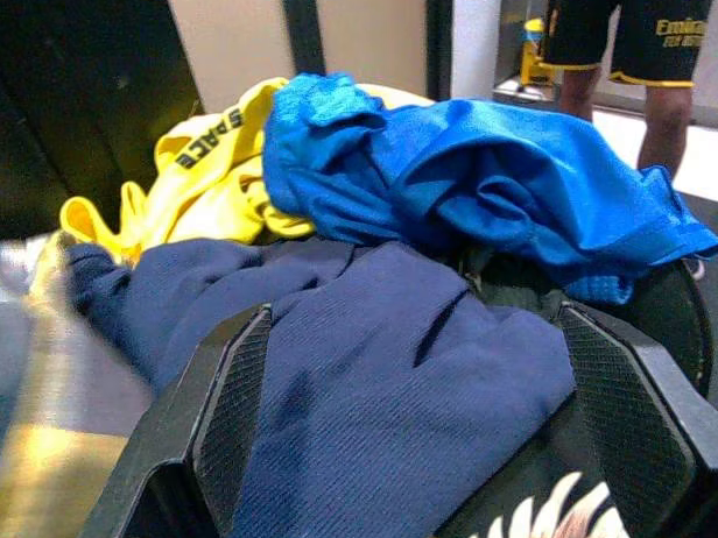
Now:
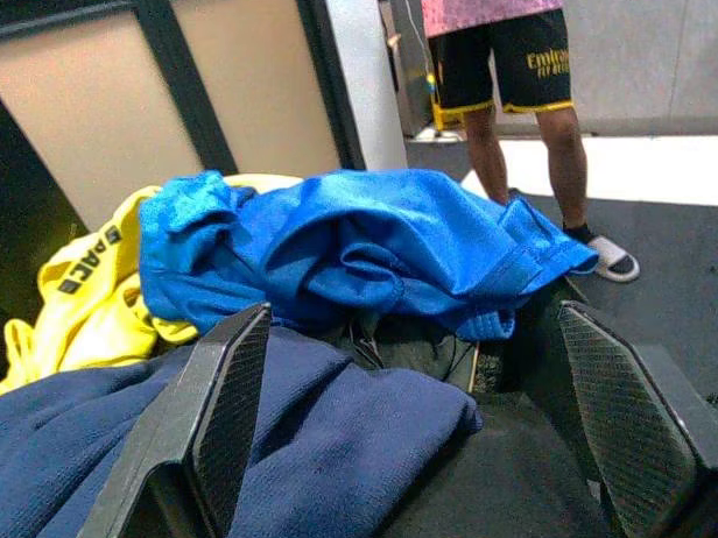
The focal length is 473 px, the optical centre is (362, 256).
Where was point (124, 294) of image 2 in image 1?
[239, 178]
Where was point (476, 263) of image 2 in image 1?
[611, 223]
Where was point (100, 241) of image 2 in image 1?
[223, 122]
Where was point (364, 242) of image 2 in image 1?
[505, 177]
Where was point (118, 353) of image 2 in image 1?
[225, 234]
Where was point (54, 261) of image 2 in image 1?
[173, 133]
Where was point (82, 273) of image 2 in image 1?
[200, 150]
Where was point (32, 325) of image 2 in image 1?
[145, 191]
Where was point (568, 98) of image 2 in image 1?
[689, 77]
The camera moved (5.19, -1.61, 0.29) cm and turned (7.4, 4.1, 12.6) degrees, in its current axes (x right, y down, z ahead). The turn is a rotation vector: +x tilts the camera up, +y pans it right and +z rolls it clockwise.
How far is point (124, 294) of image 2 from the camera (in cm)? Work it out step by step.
Match in image 1: (239, 178)
Lens distortion: small
Without the rotation = (239, 178) rotated by (-7.4, -4.1, -12.6) degrees = (196, 271)
Parallax in x = 196 - 124 = 72 px
Pixels from centre = 196 - 362 = -166 px
Depth = (focal length × move right - pixels from centre × move ahead) / parallax = (473 × 5.19 - (-166) × 0.29) / 72 = (2454.87 - (-48.14)) / 72 = 2503.01 / 72 = 34.8 cm
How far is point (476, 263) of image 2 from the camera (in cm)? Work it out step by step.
Match in image 1: (611, 223)
Lens distortion: small
Without the rotation = (611, 223) rotated by (-7.4, -4.1, -12.6) degrees = (562, 236)
Parallax in x = 562 - 476 = 86 px
Pixels from centre = 562 - 362 = 200 px
Depth = (focal length × move right - pixels from centre × move ahead) / parallax = (473 × 5.19 - 200 × 0.29) / 86 = (2454.87 - 58) / 86 = 2396.87 / 86 = 27.9 cm
